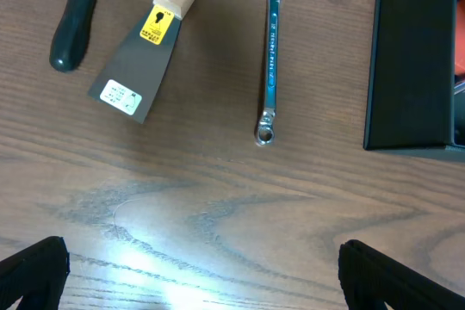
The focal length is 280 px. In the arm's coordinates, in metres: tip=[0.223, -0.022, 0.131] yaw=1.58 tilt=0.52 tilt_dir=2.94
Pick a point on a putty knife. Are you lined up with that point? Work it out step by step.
Putty knife: pixel (127, 84)
Going straight down, the gripper lands at: (183, 203)
Error right in the picture ≈ -0.047 m
Error up in the picture ≈ 0.096 m
Picture right, in the arm's axes = (cos(yaw), sin(yaw)) = (cos(1.58), sin(1.58)) = (-0.009, 1.000)
Picture up, in the arm's axes = (-sin(yaw), cos(yaw)) = (-1.000, -0.009)
Move = error right × picture right + error up × picture up = -0.047 × (-0.009, 1.000) + 0.096 × (-1.000, -0.009) = (-0.096, -0.048) m
Target = tip + move = (0.223, -0.022) + (-0.096, -0.048) = (0.127, -0.070) m
Distance to move = √((-0.096)² + (-0.048)²) = 0.107 m
Lined up (within 0.02 m)? 0.107 ≥ 0.02, so no
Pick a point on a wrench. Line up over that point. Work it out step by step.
Wrench: pixel (264, 132)
Going straight down, the gripper lands at: (183, 203)
Error right in the picture ≈ 0.070 m
Error up in the picture ≈ 0.061 m
Picture right, in the arm's axes = (cos(yaw), sin(yaw)) = (cos(1.58), sin(1.58)) = (-0.009, 1.000)
Picture up, in the arm's axes = (-sin(yaw), cos(yaw)) = (-1.000, -0.009)
Move = error right × picture right + error up × picture up = 0.070 × (-0.009, 1.000) + 0.061 × (-1.000, -0.009) = (-0.062, 0.069) m
Target = tip + move = (0.223, -0.022) + (-0.062, 0.069) = (0.161, 0.047) m
Distance to move = √((-0.062)² + 0.069²) = 0.093 m
Already lined up (within 0.02 m)? 0.093 ≥ 0.02, so no
